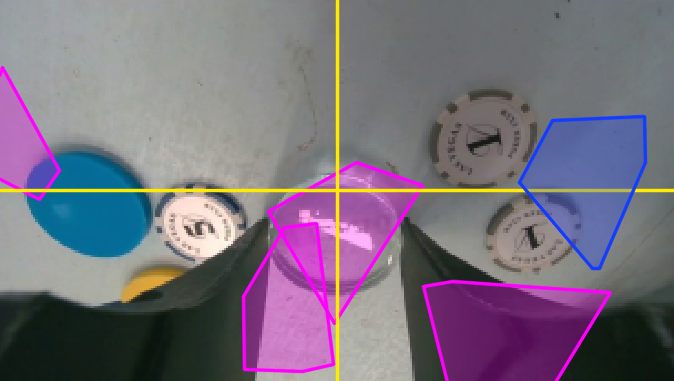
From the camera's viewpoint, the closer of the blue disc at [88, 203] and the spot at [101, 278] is the blue disc at [88, 203].
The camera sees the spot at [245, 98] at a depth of 12.8 cm.
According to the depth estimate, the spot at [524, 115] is 12.8 cm from the camera.
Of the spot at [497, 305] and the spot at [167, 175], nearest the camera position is the spot at [497, 305].
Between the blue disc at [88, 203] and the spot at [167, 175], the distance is 3.7 cm.
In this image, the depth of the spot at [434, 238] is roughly 15.4 cm.
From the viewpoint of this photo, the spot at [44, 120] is 13.4 cm away.
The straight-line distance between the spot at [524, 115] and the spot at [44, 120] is 18.6 cm.
